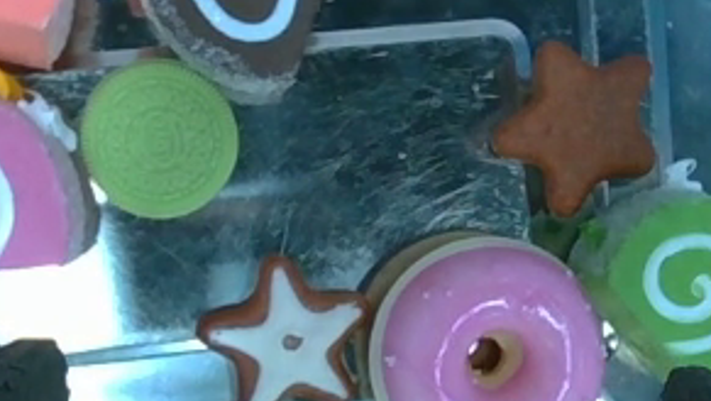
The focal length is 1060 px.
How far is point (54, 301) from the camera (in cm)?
30.8
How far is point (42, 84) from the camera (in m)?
0.300
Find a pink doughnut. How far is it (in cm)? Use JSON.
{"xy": [487, 345], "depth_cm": 31.6}
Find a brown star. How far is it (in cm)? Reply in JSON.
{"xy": [572, 133], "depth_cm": 31.0}
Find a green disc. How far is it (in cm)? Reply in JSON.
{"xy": [155, 116], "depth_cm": 29.9}
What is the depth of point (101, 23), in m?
0.304
